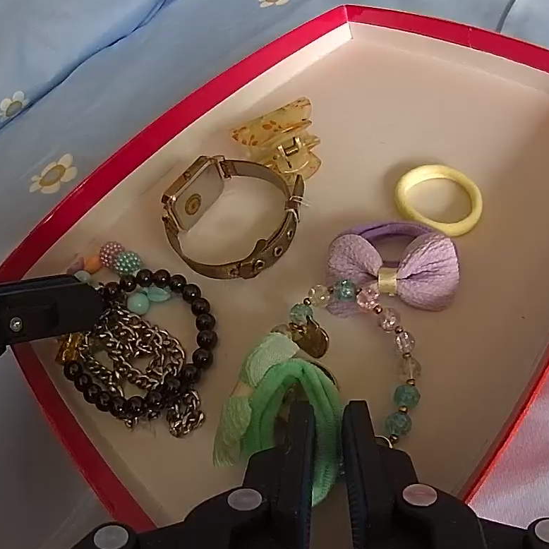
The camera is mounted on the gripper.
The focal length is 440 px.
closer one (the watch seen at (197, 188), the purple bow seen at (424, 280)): The purple bow.
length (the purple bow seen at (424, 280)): 4.7 cm.
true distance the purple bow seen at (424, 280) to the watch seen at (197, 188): 10.8 cm.
